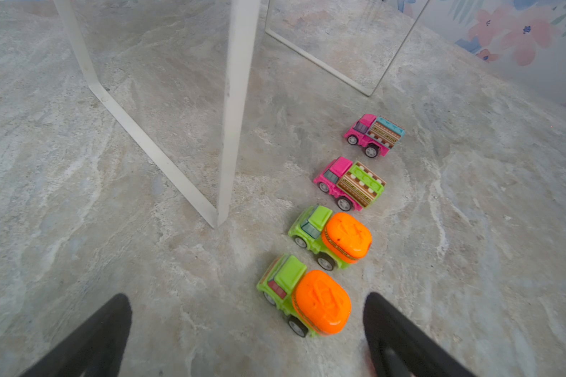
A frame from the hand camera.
Operator: The pink-and-teal car seen at (375, 133) width (centimetres)? Just the number.
Robot: 4.2
Operator: How far does the camera sit from the pink-and-teal car seen at (375, 133) (centimetres)? Just the number.
Robot: 25.0
Operator: Q: distance between the pink-and-teal car seen at (375, 133) and the orange-and-green toy car seen at (311, 298) (centimetres)? Just the number.
Robot: 18.3
